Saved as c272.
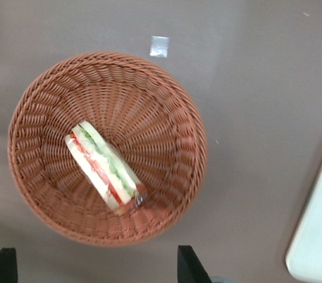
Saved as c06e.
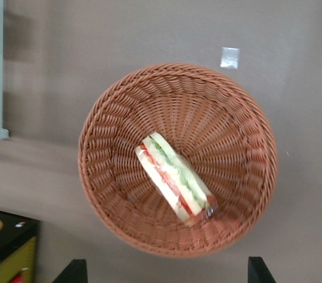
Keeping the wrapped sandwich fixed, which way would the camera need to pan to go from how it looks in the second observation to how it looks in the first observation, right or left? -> right
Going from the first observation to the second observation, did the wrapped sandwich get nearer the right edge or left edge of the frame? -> right edge
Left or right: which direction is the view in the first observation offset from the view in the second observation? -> right
